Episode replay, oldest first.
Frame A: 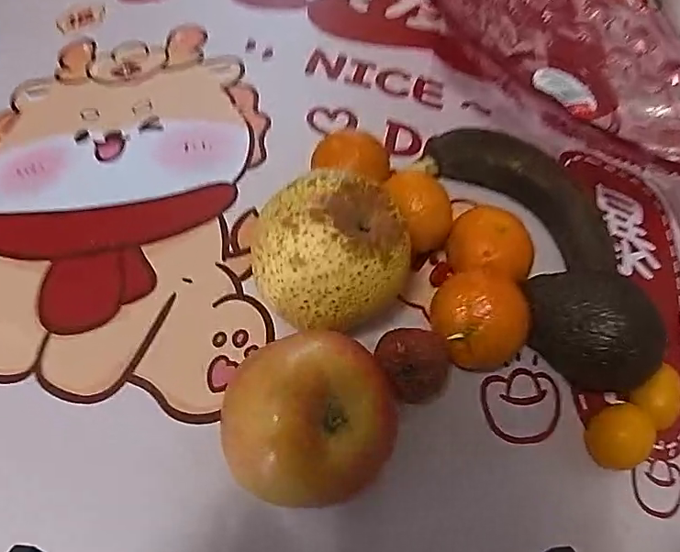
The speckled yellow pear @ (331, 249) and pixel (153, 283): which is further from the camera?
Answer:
It's pixel (153, 283).
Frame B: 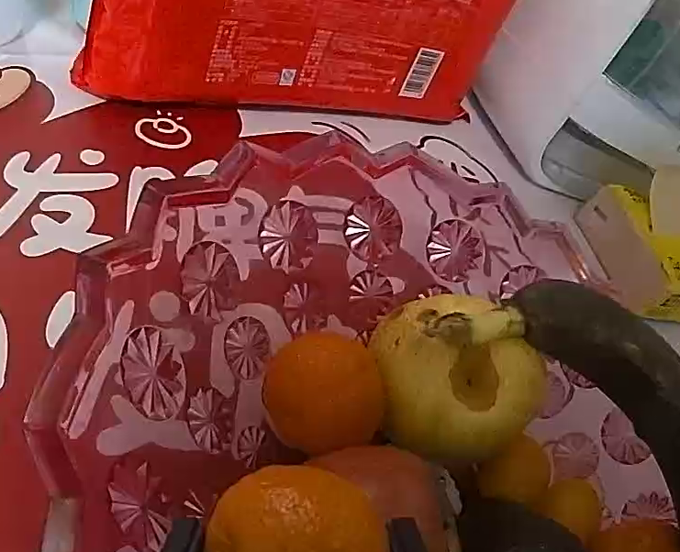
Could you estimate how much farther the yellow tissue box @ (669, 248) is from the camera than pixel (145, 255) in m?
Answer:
Roughly 0.207 m.
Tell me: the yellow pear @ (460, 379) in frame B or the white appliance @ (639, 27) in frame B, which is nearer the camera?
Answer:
It looks like the yellow pear is nearer.
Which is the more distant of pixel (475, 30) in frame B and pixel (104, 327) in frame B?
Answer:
Pixel (475, 30) in frame B is deeper.
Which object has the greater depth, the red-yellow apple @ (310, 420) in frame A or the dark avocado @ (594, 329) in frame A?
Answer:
The dark avocado is more distant.
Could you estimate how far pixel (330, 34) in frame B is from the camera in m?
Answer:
Maybe 0.325 m.
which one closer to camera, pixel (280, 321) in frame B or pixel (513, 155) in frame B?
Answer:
Pixel (280, 321) in frame B is closer.
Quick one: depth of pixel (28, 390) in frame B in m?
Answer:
Its depth is about 0.185 m.
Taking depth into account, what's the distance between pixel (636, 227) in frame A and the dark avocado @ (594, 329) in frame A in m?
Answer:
About 0.145 m.
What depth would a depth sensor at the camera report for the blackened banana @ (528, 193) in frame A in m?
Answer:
It's roughly 0.309 m from the lens.
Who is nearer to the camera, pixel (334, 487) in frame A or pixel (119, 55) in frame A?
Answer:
The nearer one is pixel (334, 487) in frame A.
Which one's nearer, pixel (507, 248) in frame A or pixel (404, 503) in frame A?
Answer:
Pretty sure it's pixel (404, 503) in frame A.
